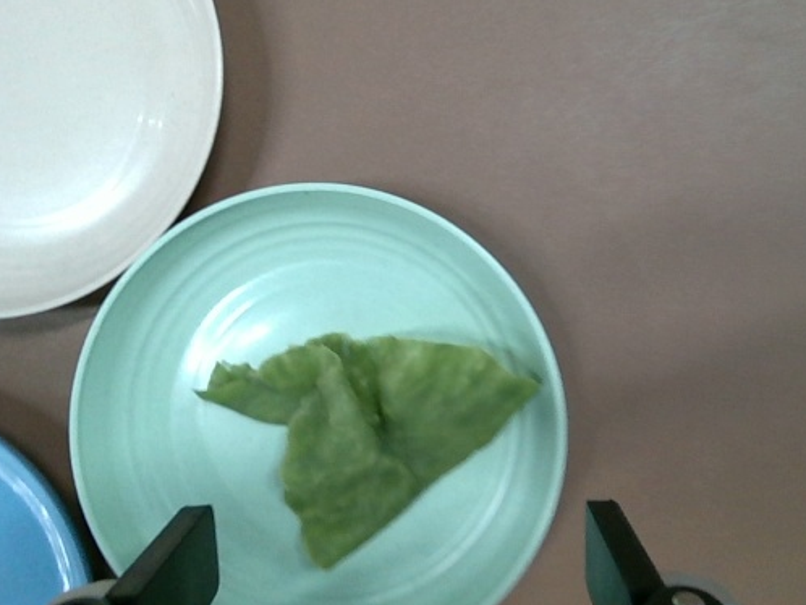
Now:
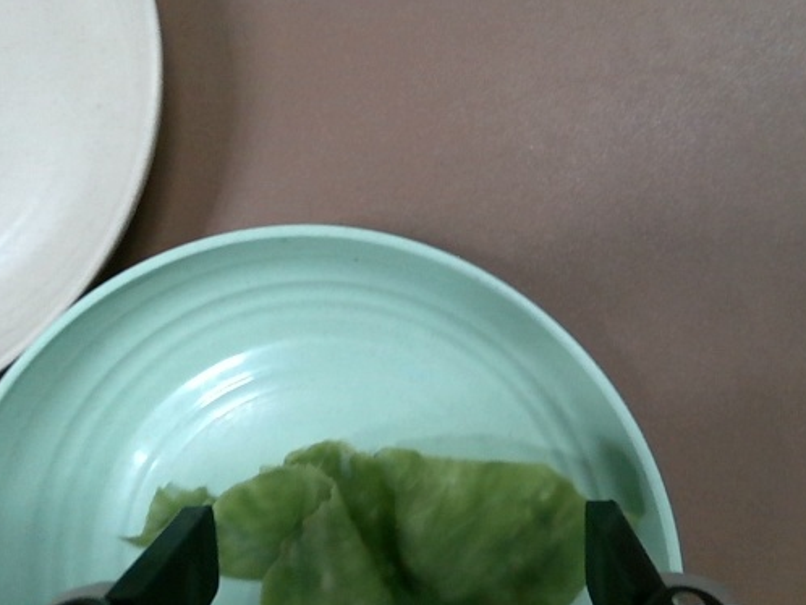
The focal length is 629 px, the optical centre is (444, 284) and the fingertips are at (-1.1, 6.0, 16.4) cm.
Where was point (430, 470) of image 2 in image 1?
[402, 347]
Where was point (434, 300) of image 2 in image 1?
[409, 237]
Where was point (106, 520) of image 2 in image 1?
[180, 382]
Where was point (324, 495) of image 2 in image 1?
[331, 363]
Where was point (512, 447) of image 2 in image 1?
[459, 337]
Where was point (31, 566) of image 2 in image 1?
[131, 411]
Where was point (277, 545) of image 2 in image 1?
[298, 400]
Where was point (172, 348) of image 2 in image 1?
[226, 266]
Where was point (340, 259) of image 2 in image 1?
[344, 207]
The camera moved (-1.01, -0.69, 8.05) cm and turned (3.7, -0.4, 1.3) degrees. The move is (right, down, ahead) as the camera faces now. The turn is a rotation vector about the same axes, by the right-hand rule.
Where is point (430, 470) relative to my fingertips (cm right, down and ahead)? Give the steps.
Same point in image 1: (402, 347)
Lens distortion: small
Corrected for the turn = (402, 347) rotated by (-3.7, 0.4, -1.3) degrees = (408, 389)
Parallax in y = 389 - 470 = -81 px
Pixels from centre = 389 - 284 = 105 px
Depth = (focal length × move down - pixels from centre × move ahead) / parallax = (629 × (-0.69) - 105 × 8.05) / (-81) = (-434.01 - 845.25) / (-81) = -1279.26 / (-81) = 15.8 cm
Right of the camera = (x - centre x) × depth / focal length = (430 - 444) × 15.8 / 629 = -0.4 cm
Down from the camera = (y - centre y) × depth / focal length = (470 - 284) × 15.8 / 629 = 4.7 cm
Offset = (right, down, depth) - fingertips = (-0.4, 4.7, 15.8) - (-1.1, 6.0, 16.4) = (0.7, -1.3, -0.6) cm
Would closing now pinch that exact spot? maybe
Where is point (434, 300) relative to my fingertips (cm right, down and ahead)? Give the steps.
Same point in image 1: (409, 237)
Lens distortion: small
Corrected for the turn = (409, 237) rotated by (-3.7, 0.4, -1.3) degrees = (413, 278)
Parallax in y = 278 - 300 = -22 px
Pixels from centre = 278 - 284 = -6 px
Depth = (focal length × move down - pixels from centre × move ahead) / parallax = (629 × (-0.69) - (-6) × 8.05) / (-22) = (-434.01 - (-48.3)) / (-22) = -385.71 / (-22) = 17.5 cm
Right of the camera = (x - centre x) × depth / focal length = (434 - 444) × 17.5 / 629 = -0.3 cm
Down from the camera = (y - centre y) × depth / focal length = (300 - 284) × 17.5 / 629 = 0.4 cm
Offset = (right, down, depth) - fingertips = (-0.3, 0.4, 17.5) - (-1.1, 6.0, 16.4) = (0.8, -5.6, 1.1) cm
Would closing now pinch that exact spot? no
